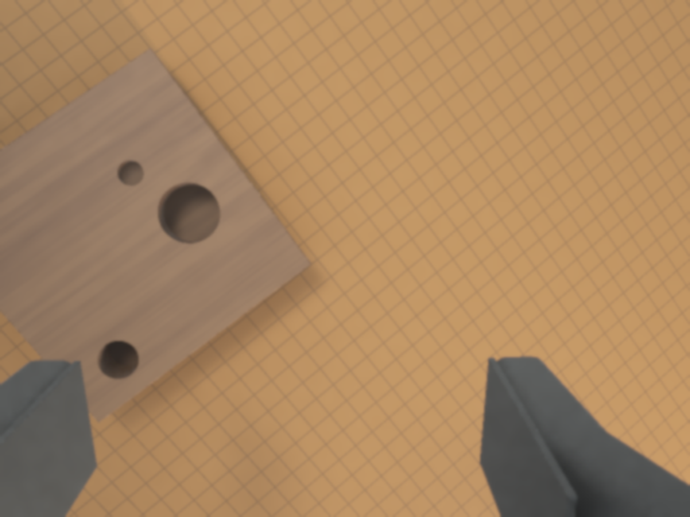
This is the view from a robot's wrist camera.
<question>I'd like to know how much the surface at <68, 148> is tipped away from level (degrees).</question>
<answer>0</answer>
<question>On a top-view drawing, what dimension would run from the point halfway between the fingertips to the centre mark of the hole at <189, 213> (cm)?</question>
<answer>5</answer>
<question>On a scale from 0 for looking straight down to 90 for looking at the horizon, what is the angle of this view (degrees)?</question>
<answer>11</answer>
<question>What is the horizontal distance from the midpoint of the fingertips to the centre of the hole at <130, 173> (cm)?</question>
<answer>7</answer>
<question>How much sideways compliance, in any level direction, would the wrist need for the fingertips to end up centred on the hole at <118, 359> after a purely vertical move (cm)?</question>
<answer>5</answer>
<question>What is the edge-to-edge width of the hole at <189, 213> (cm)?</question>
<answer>2</answer>
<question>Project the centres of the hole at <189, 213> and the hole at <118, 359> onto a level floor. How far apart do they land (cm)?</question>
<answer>6</answer>
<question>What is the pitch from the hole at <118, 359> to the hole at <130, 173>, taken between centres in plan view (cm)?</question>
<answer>6</answer>
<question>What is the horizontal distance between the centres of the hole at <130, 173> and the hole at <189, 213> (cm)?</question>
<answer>2</answer>
